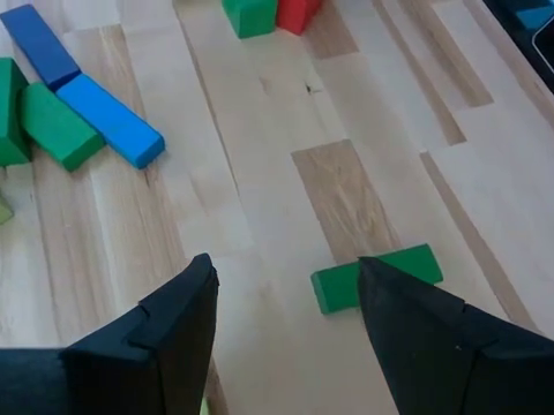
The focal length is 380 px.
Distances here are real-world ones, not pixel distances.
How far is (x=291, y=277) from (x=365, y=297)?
0.416 ft

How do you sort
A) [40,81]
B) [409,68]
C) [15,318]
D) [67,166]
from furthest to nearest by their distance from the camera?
[409,68] > [40,81] > [67,166] > [15,318]

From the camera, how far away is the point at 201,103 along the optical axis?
266 mm

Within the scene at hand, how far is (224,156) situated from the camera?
25.2 cm

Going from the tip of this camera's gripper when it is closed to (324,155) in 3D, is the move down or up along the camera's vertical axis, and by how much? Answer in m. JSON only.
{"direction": "up", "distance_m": 0.057}

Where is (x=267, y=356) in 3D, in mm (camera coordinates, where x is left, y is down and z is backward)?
(6, 83, -207)

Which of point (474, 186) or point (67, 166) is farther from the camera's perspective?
point (474, 186)

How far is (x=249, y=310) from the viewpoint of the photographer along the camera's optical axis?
21.5 centimetres

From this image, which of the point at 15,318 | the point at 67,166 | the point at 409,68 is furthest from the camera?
the point at 409,68

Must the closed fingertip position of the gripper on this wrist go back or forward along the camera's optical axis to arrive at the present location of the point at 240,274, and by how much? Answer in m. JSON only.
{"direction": "forward", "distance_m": 0.113}

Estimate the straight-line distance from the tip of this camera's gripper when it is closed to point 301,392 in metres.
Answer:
0.123

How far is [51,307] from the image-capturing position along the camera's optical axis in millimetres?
199

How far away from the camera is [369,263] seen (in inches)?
4.01

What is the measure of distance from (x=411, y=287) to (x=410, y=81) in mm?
259

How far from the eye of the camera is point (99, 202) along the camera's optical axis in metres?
0.226

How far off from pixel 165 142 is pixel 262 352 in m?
0.148

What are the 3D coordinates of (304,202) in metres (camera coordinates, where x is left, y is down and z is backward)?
(-0.017, -0.003, -0.247)

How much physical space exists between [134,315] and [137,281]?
15.5 centimetres

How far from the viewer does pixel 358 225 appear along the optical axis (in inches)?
9.72

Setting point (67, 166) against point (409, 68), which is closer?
point (67, 166)

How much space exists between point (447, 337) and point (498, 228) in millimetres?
229

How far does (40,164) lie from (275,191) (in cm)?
15.2

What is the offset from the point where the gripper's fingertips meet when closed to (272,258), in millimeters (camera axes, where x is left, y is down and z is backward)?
(6, 11, -119)

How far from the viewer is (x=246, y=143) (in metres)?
0.258

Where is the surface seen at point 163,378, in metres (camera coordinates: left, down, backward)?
(0.019, 0.028, -0.060)

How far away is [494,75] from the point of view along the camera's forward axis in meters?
0.318
